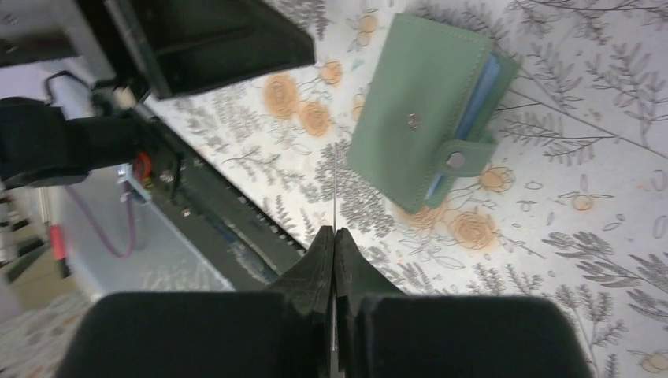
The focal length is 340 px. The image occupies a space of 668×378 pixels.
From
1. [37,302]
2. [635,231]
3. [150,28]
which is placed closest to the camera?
[150,28]

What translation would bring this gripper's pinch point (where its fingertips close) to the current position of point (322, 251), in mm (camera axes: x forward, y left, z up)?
(-40, 4, -1)

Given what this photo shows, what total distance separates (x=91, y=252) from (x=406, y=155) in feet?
2.386

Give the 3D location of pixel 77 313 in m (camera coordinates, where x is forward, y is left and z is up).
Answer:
(1.890, 1.458, -0.679)

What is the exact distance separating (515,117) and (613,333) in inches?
5.49

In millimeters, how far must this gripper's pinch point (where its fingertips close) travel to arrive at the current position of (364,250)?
141

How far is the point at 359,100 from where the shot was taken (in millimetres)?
251

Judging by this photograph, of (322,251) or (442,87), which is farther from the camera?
(442,87)

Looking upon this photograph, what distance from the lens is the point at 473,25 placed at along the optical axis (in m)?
0.197

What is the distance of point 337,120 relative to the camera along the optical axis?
0.266 meters

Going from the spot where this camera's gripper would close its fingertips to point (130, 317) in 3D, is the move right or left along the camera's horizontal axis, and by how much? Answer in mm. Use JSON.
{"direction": "left", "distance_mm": 19}

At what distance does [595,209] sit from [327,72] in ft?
0.643

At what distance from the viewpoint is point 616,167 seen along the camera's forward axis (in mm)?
177

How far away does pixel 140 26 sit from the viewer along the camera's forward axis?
148 millimetres

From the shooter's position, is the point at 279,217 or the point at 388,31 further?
the point at 279,217

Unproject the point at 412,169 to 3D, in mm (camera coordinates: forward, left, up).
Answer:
(203, -45, 14)

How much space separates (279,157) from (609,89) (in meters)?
0.239

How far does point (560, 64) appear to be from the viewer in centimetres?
17.9

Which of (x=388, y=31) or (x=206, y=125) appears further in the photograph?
(x=206, y=125)

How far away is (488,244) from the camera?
226 mm

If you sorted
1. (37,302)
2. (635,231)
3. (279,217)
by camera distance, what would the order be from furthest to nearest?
1. (37,302)
2. (279,217)
3. (635,231)

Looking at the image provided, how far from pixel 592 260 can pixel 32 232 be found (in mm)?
1577

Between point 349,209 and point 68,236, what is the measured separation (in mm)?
758

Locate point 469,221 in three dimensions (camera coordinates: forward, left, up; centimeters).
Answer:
(22.9, -8.9, -1.9)

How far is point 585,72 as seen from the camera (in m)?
0.174

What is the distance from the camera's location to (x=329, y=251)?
11.0cm

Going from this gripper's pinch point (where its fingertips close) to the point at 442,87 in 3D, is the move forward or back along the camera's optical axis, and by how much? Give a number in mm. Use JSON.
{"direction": "forward", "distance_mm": 32}
